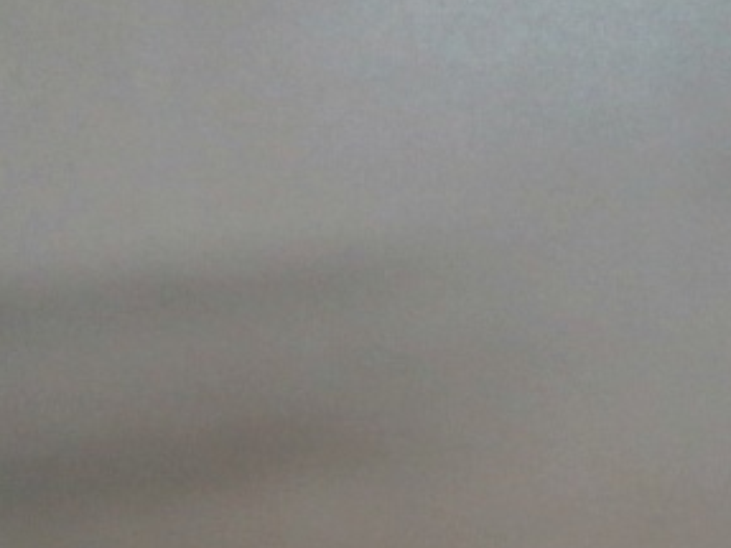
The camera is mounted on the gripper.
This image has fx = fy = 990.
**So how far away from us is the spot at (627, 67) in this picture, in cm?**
56.3 cm

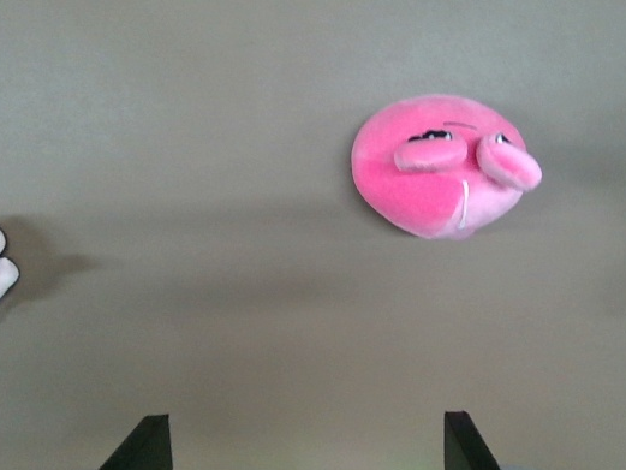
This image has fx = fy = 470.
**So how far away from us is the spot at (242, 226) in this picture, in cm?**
62.0 cm

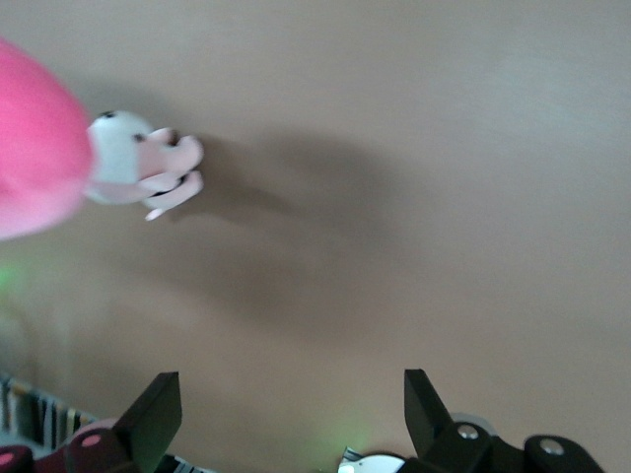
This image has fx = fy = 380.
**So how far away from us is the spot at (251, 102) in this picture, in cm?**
54.5 cm

